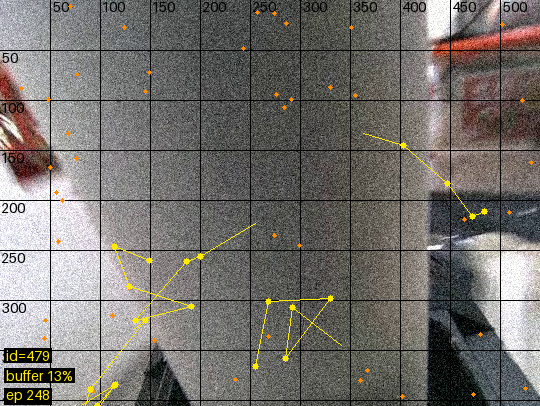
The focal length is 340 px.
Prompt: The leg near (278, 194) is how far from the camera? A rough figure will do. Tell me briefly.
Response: Looks like 5 centimeters.

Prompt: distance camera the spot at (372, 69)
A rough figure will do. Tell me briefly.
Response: About 5 centimeters from the camera.

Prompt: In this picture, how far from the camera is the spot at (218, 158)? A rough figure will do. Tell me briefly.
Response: The spot at (218, 158) sits about 5 centimeters away.

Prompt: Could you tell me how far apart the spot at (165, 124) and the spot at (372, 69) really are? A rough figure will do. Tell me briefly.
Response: About 3 centimeters.

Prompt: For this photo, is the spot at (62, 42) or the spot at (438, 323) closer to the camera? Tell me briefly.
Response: Looks like the spot at (62, 42).

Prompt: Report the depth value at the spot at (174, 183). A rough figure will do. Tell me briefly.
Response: It's about 5 centimeters away.

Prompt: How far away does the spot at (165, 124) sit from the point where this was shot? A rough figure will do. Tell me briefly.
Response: Depth: 4 centimeters.

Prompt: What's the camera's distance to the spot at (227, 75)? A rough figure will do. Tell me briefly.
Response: The depth is 4 centimeters.

